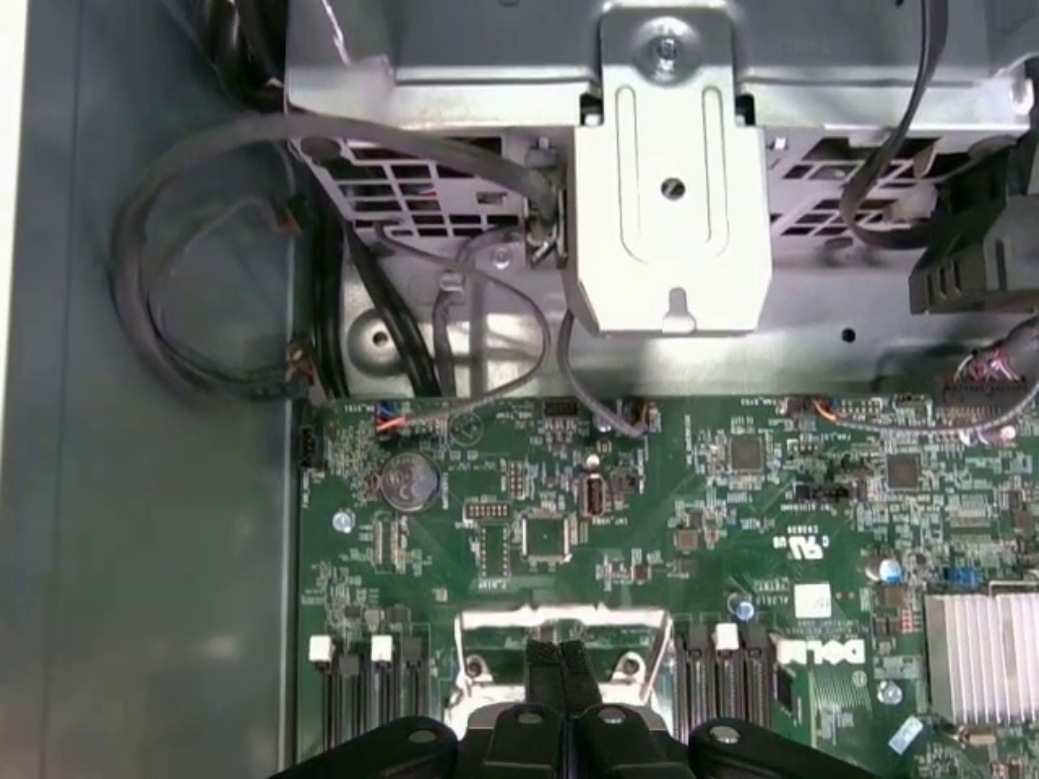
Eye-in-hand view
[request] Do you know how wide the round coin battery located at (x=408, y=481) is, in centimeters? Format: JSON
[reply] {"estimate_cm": 2}
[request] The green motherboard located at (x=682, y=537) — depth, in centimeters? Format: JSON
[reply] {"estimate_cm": 23}
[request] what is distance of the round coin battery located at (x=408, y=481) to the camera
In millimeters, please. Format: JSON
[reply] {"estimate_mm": 227}
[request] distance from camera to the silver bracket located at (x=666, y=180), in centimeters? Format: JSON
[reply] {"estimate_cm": 16}
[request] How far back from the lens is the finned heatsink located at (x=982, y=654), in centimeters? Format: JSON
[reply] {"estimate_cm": 22}
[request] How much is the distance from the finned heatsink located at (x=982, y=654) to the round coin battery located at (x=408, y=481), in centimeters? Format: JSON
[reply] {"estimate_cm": 21}
